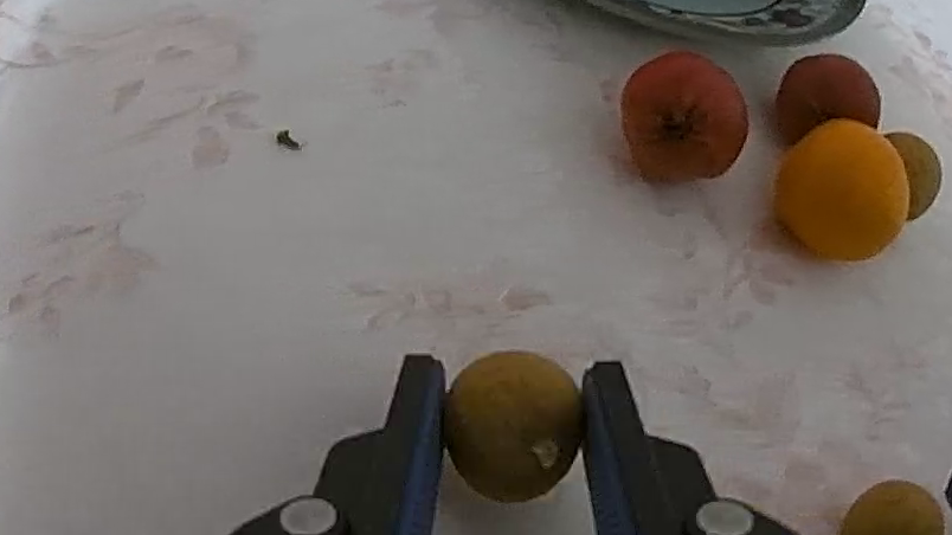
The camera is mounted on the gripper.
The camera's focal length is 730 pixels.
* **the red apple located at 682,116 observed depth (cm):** 15.9
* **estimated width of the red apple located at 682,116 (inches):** 1.2
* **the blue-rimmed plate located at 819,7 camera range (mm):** 228
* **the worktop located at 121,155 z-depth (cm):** 14.5
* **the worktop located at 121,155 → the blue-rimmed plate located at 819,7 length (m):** 0.217
